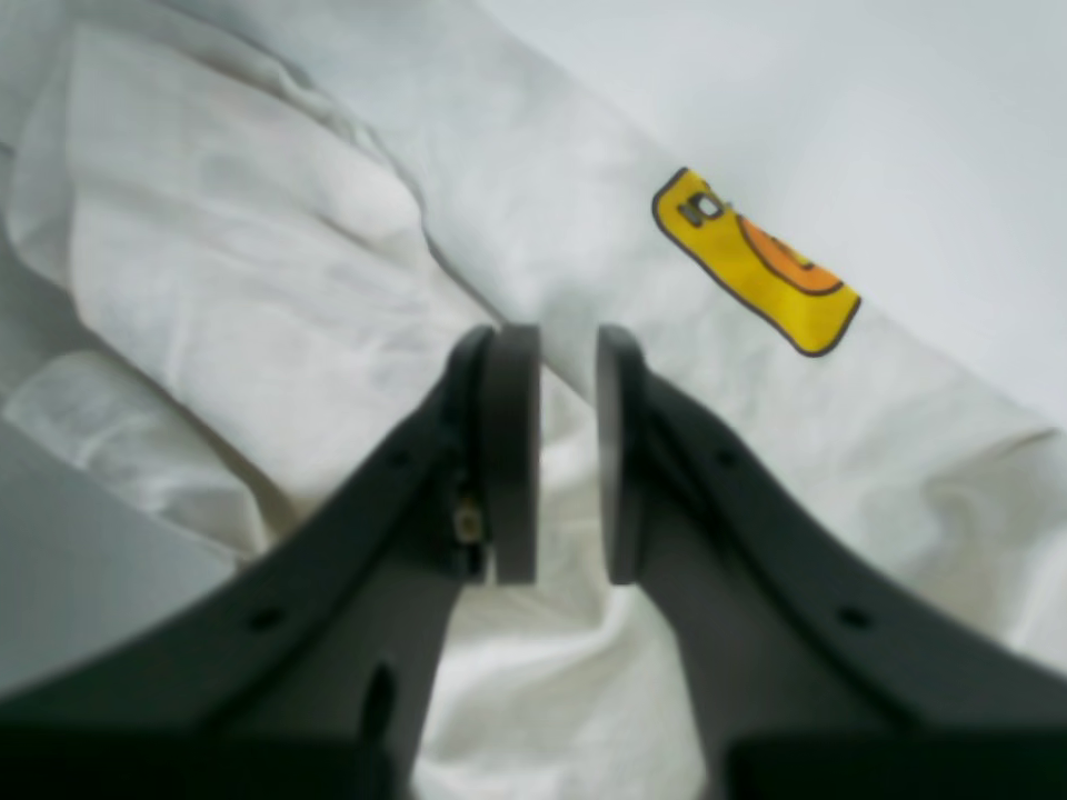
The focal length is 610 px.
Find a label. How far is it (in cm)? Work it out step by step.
Location: (753, 259)
Edge pixels: (664, 187), (843, 335)
Apparent size = sqrt((843 - 664)^2 + (335 - 187)^2) = 232 px
Real size: about 8.0 cm
Depth = focal length * real size / apparent size = 610 * 8.0 / 232 = 21.0 cm
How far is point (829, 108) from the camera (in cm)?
22.2
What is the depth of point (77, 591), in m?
0.185
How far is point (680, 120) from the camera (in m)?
0.216
